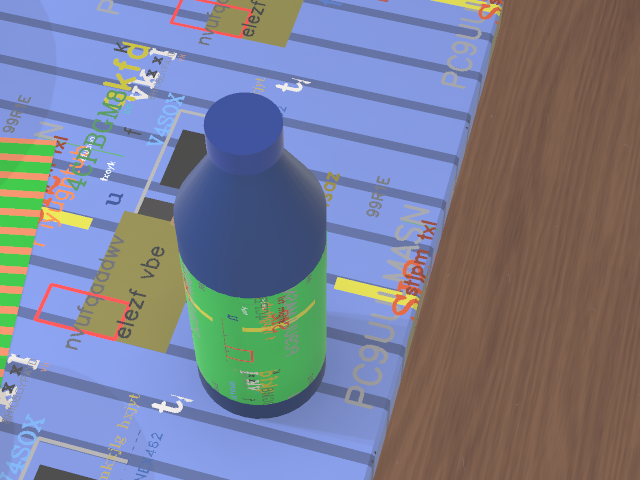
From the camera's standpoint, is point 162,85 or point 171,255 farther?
point 162,85

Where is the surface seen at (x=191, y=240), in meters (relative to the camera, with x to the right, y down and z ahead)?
(-0.052, 0.000, 0.550)

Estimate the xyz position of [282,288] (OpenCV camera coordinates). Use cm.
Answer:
(-1.5, 2.0, 56.2)

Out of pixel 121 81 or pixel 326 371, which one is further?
pixel 121 81

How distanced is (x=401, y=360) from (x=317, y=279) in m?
0.111

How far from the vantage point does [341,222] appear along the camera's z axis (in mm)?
719

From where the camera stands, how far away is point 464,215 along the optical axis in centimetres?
176.7

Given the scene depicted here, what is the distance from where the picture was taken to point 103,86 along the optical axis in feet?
2.525

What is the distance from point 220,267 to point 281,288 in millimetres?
29

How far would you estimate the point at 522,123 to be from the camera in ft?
6.069

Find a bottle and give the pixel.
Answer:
(254, 262)

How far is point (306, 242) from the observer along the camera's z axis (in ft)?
1.808

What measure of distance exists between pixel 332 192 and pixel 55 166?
15.0 cm

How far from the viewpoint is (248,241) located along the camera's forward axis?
1.770ft

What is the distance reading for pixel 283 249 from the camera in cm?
54.5

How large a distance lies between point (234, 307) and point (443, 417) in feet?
3.510

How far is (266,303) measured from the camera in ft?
1.861

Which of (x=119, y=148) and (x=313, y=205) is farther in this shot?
(x=119, y=148)
